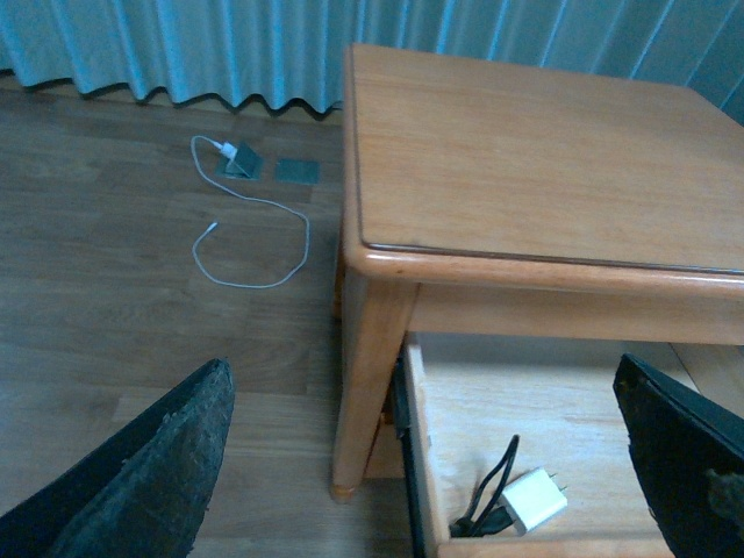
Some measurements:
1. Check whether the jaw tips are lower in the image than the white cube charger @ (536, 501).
No.
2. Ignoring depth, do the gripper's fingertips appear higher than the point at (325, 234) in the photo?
No.
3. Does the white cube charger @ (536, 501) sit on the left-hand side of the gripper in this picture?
no
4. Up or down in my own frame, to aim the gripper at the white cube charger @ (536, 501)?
Down.
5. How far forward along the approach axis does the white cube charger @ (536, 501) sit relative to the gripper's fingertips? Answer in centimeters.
Approximately 17.1 cm.
